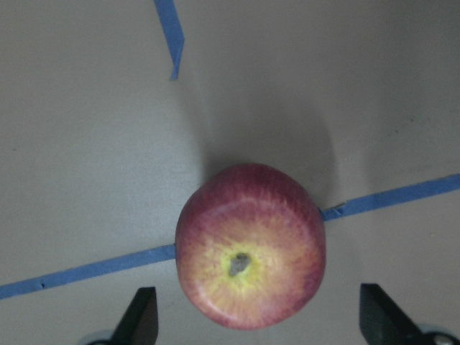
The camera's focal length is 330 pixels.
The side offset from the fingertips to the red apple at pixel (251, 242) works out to 3 mm to the left.
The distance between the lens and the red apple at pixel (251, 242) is 143 mm.
